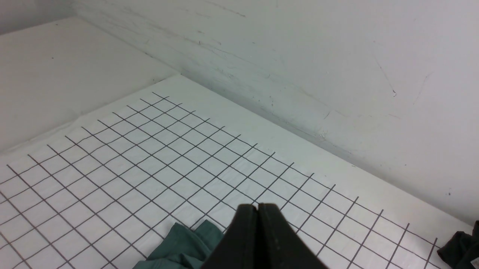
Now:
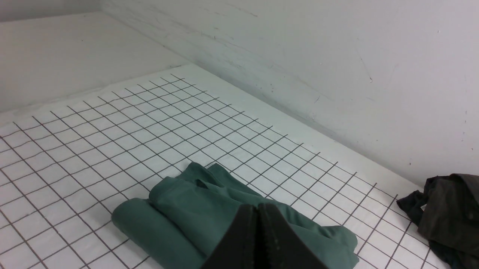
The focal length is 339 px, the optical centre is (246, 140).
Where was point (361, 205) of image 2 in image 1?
[393, 262]
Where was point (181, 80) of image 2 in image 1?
[164, 99]
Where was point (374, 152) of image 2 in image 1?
[402, 178]
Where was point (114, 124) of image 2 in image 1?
[82, 174]
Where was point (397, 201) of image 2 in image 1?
[438, 250]
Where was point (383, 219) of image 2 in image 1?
out of view
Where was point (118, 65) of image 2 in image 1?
[91, 89]
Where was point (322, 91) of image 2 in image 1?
[331, 106]
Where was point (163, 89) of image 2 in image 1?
[143, 115]
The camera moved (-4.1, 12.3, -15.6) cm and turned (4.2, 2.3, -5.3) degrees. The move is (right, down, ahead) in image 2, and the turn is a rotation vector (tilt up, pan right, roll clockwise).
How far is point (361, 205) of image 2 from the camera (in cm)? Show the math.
Match in image 1: (393, 262)
Lens distortion: small
Without the rotation = (393, 262) rotated by (-4.2, -2.3, 5.3) degrees = (368, 301)
Parallax in y = 301 - 205 = 96 px
Pixels from centre = 301 - 140 = 161 px
Depth = (focal length * move down - pixels from centre * move ahead) / parallax = (339 * 12.3 - 161 * (-15.6)) / 96 = (4169.7 - (-2511.6)) / 96 = 6681.3 / 96 = 69.6 cm
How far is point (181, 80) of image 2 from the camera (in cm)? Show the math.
Match in image 1: (164, 99)
Lens distortion: small
Without the rotation = (164, 99) rotated by (-4.2, -2.3, 5.3) degrees = (153, 116)
Parallax in y = 116 - 80 = 36 px
Pixels from centre = 116 - 140 = -24 px
Depth = (focal length * move down - pixels from centre * move ahead) / parallax = (339 * 12.3 - (-24) * (-15.6)) / 36 = (4169.7 - 374.4) / 36 = 3795.3 / 36 = 105.4 cm
